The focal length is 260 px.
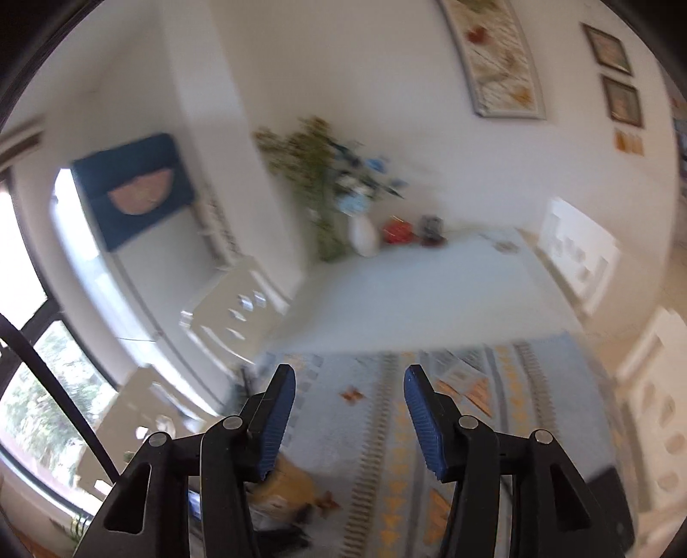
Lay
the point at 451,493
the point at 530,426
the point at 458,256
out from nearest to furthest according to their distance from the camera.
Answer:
the point at 451,493
the point at 530,426
the point at 458,256

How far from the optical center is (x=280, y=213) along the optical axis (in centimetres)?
79.4

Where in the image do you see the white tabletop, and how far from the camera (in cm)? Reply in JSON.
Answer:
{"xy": [430, 292], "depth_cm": 63.7}

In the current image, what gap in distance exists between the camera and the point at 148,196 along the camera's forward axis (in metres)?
0.759

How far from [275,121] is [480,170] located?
2.352 feet

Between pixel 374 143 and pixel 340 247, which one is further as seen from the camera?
pixel 340 247

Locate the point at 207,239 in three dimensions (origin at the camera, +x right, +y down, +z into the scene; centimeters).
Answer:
(-64.4, -30.6, 110.5)

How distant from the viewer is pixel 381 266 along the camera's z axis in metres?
0.821

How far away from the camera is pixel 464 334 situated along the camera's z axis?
48.8 centimetres

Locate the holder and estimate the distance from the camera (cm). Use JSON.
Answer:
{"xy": [288, 485], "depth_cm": 24.6}

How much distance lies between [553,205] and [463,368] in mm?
637

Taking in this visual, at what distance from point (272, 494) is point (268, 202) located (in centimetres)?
78.3

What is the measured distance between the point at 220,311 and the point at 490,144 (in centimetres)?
98.8

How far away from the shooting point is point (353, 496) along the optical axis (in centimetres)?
29.0

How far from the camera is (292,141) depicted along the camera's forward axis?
74.3 centimetres

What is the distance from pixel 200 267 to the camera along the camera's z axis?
1067 mm

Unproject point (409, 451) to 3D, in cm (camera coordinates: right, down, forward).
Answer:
(9.2, 20.9, 32.6)

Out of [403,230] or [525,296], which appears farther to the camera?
[403,230]

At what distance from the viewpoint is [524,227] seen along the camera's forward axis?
0.792 m
